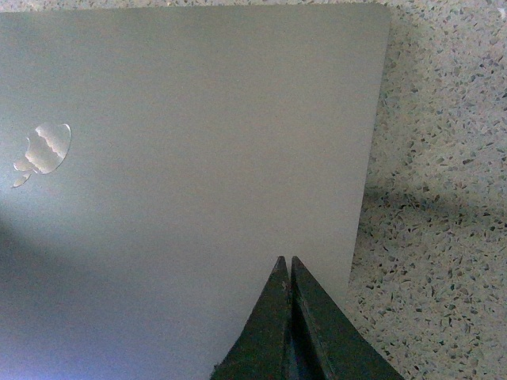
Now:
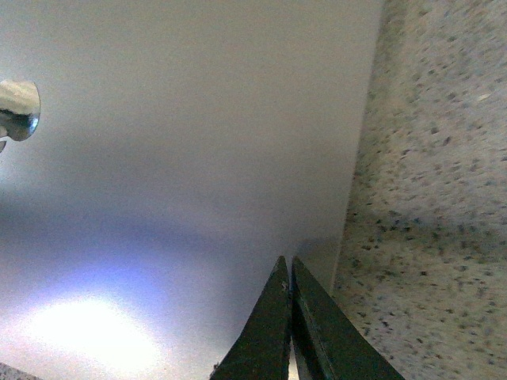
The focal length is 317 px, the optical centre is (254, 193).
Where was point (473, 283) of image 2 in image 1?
[460, 321]
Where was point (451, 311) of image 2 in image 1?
[441, 345]
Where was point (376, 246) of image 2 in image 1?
[377, 286]
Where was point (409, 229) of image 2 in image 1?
[405, 272]
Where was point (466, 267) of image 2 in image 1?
[455, 307]
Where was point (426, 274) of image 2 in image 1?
[420, 312]
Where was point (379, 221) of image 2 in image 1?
[379, 265]
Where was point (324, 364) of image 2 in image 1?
on the gripper
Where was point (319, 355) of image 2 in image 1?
on the gripper
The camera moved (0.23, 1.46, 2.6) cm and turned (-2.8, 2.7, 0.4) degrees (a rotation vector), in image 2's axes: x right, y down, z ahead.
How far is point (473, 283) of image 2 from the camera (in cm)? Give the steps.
Same point in image 1: (460, 321)
Lens distortion: small
Corrected for the turn = (460, 321) rotated by (2.8, -2.7, -0.4) degrees = (437, 299)
Parallax in x = 437 − 473 = -36 px
Pixels from centre = 437 − 254 = 183 px
Depth = (focal length × move right − pixels from centre × move ahead) ÷ parallax = (317 × 0.23 − 183 × 2.6) ÷ (-36) = (72.91 − 475.8) ÷ (-36) = -402.89 ÷ (-36) = 11.2 cm
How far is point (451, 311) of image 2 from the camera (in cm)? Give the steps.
Same point in image 1: (441, 345)
Lens distortion: small
Corrected for the turn = (441, 345) rotated by (2.8, -2.7, -0.4) degrees = (419, 322)
Parallax in x = 419 − 451 = -32 px
Pixels from centre = 419 − 254 = 165 px
Depth = (focal length × move right − pixels from centre × move ahead) ÷ parallax = (317 × 0.23 − 165 × 2.6) ÷ (-32) = (72.91 − 429) ÷ (-32) = -356.09 ÷ (-32) = 11.1 cm
